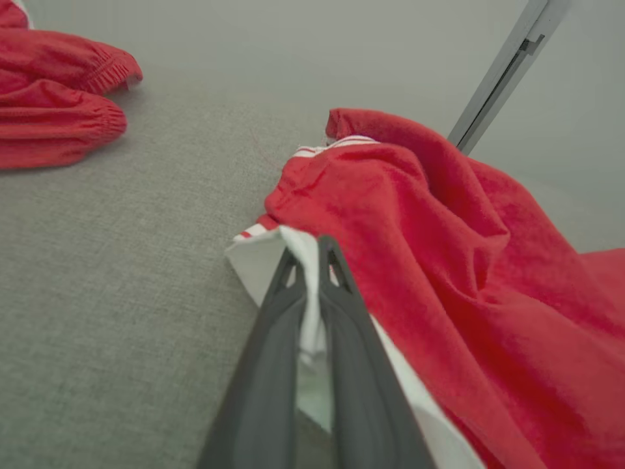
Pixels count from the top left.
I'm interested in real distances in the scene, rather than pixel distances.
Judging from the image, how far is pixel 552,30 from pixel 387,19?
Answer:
approx. 281 mm
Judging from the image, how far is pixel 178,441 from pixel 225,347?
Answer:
approx. 36 mm
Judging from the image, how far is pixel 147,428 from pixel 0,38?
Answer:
approx. 214 mm
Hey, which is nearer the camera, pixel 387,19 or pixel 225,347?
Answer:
pixel 225,347
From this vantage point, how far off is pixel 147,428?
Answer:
approx. 112 mm
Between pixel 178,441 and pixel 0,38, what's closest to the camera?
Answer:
pixel 178,441
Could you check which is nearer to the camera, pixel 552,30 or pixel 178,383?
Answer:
pixel 178,383
